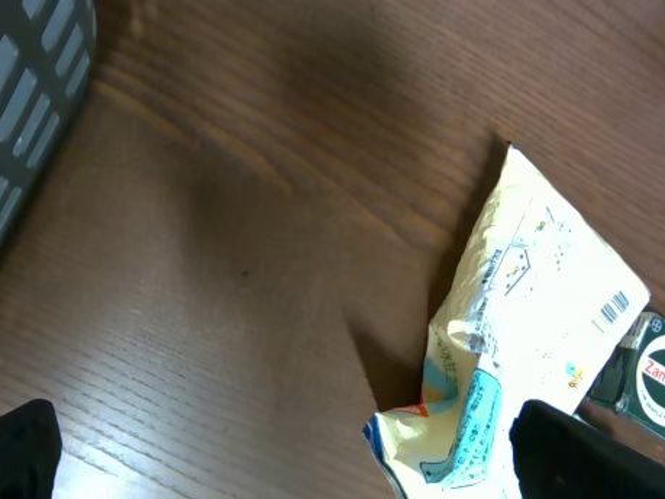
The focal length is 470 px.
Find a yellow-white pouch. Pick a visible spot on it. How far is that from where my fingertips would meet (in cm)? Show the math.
Where the fingertips would meet: at (277, 428), depth ≈ 9.5 cm
Yellow-white pouch: at (546, 299), depth ≈ 24.9 cm
Forward = object depth - fingertip depth = 24.9 - 9.5 = 15.4 cm
Right of the fingertips ≈ 14.2 cm
Down from the fingertips ≈ -1.4 cm
Distance = sqrt(forward^2 + right^2 + down^2) = sqrt(15.4^2 + 14.2^2 + (-1.4)^2) = 21.0 cm
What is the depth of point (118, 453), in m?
0.25
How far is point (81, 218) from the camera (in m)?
0.25
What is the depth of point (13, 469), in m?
0.08
